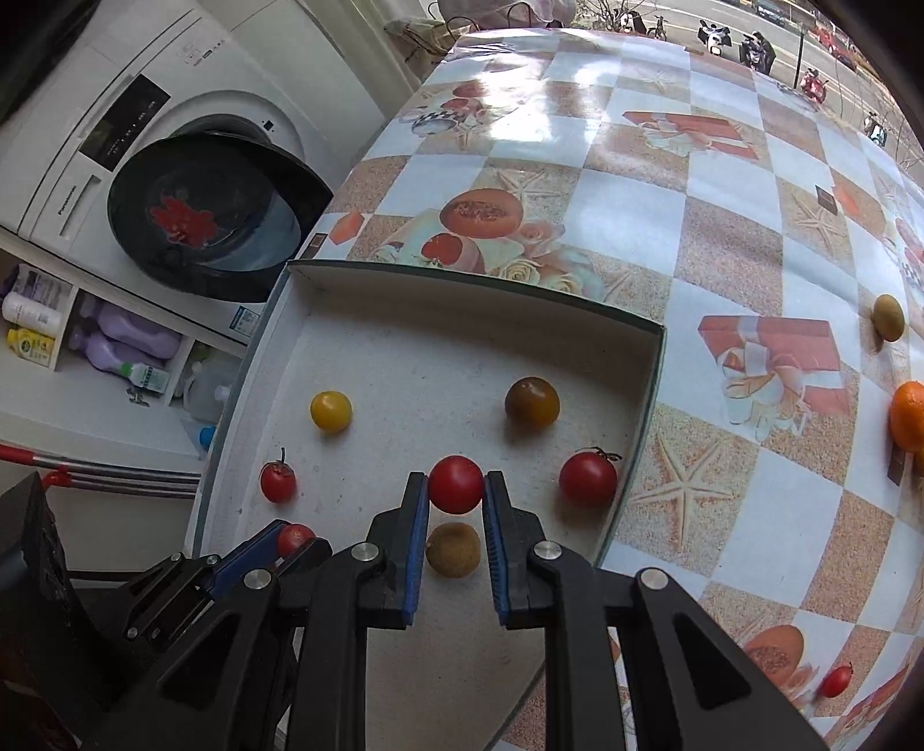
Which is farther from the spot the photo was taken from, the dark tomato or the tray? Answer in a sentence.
Of the dark tomato and the tray, the one sitting further away is the tray.
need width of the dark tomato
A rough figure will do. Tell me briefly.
The width of the dark tomato is 2 cm.
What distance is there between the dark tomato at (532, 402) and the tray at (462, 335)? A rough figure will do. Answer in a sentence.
A straight line from the dark tomato to the tray would be 6 cm long.
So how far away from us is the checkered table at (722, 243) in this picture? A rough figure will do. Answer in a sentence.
Along the camera's viewing axis, the checkered table is 14 cm out.
